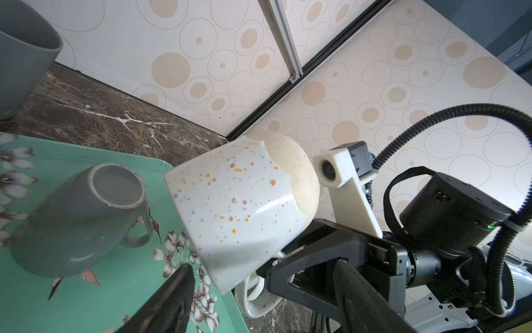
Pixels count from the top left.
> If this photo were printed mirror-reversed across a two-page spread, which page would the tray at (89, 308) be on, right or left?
right
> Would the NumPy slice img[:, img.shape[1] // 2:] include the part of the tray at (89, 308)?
no
